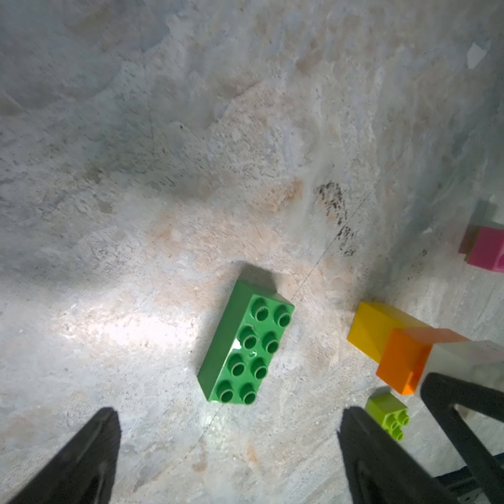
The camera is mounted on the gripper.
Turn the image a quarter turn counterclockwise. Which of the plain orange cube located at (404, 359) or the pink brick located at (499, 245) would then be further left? the pink brick
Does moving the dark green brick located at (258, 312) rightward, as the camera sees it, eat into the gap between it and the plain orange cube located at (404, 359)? yes
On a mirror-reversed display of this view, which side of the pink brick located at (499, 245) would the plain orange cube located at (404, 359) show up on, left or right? right
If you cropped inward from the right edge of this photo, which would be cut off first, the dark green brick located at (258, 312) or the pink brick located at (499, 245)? the pink brick
